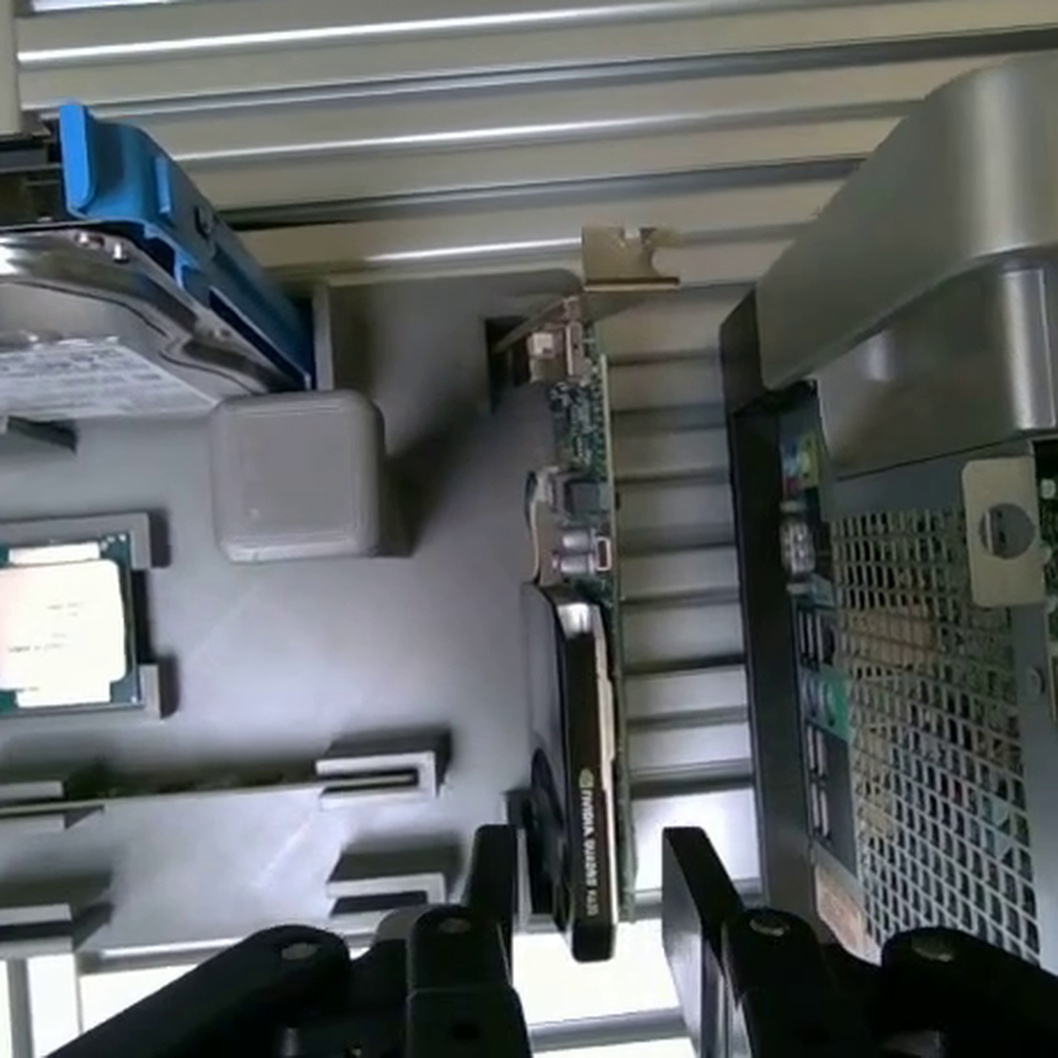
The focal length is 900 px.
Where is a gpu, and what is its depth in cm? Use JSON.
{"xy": [578, 761], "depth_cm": 21.5}
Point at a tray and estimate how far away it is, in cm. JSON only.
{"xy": [255, 717], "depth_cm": 28.7}
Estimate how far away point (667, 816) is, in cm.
29.6
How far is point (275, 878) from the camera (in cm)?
28.4
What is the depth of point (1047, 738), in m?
0.15
